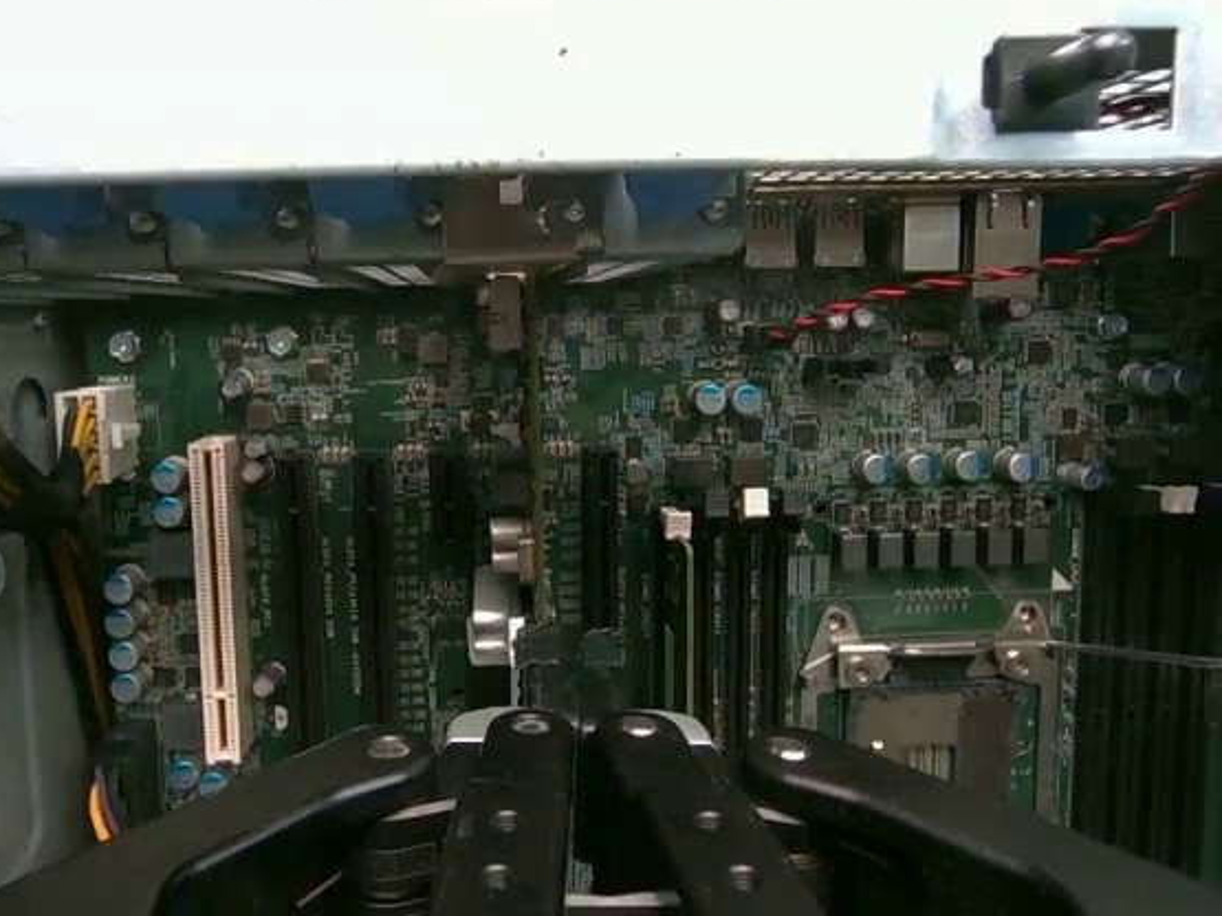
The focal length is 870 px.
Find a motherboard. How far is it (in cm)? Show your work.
Pixel: (749, 492)
Endpoints: (101, 495), (1097, 510)
Size in the image = √((1097 − 101)² + (510 − 495)²) = 996 px
Physical size ≈ 27.8 cm
Distance from the camera = focal length × physical size / size in the image = 870 × 27.8 / 996 = 24.3 cm
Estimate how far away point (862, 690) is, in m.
0.244
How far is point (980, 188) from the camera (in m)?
0.203
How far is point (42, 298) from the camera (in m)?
0.211
